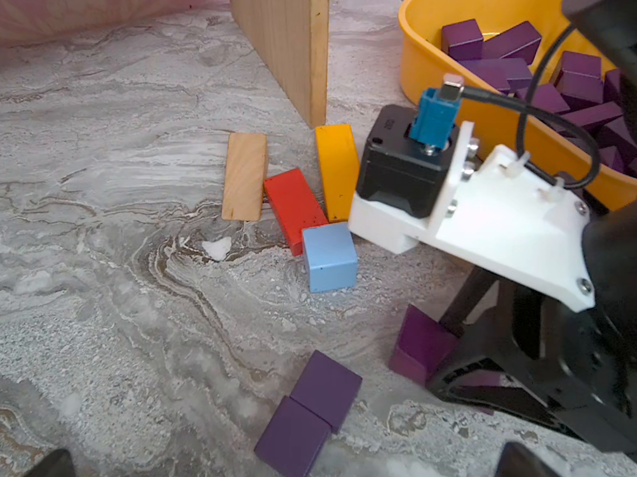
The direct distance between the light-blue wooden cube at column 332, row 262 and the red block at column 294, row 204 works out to 0.062 m.
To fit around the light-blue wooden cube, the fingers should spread 0.031 m.
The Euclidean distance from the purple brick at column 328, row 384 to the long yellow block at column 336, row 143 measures 0.176 m.
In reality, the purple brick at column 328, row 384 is 0.030 m wide.
